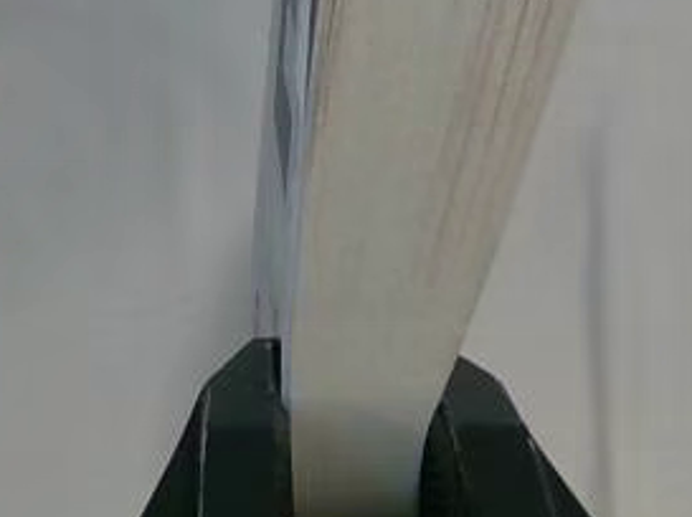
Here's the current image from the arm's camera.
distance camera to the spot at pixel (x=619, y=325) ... 48 cm
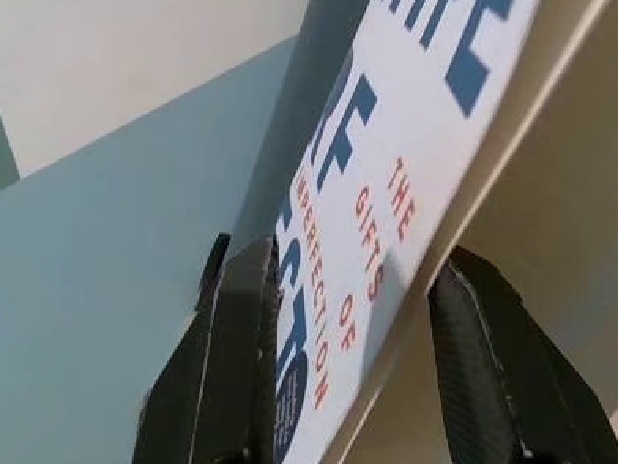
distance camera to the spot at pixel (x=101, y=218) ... 89 cm
